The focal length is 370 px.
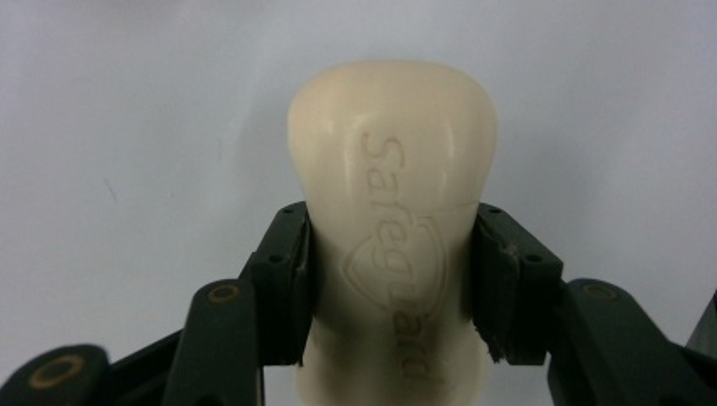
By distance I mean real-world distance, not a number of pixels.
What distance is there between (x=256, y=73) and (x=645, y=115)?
0.129m

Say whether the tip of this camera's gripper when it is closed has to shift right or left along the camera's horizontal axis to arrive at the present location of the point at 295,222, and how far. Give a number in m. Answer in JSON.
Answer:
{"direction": "left", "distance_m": 0.024}

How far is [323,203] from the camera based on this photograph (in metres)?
0.074

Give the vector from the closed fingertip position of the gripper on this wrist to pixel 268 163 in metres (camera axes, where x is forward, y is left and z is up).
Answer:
(0.009, 0.040, 0.021)

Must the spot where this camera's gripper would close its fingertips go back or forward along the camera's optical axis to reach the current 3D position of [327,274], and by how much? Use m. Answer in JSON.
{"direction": "back", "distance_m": 0.034}

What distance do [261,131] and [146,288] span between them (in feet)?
0.228

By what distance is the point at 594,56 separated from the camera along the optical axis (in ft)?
0.387

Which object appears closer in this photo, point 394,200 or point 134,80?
point 394,200

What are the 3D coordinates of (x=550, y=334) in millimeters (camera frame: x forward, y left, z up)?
(69, -36, -25)

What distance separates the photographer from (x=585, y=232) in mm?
127

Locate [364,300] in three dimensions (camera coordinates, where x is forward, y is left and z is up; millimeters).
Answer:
(75, -1, -20)

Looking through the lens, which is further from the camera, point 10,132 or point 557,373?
point 10,132

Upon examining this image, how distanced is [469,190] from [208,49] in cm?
9.5

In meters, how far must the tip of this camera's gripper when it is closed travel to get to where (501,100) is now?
0.056

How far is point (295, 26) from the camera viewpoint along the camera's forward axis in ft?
0.380

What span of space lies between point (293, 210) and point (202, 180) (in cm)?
4.8

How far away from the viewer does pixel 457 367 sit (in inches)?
3.08

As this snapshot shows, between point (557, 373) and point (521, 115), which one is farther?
point (521, 115)

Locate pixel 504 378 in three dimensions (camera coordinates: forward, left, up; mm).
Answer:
(135, -54, -65)

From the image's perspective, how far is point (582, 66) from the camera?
0.118 metres

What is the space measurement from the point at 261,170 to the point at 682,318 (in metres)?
0.159

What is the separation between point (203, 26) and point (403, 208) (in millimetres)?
94

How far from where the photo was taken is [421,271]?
0.073 meters

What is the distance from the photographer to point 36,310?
0.428ft

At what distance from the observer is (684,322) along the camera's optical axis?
13.2cm
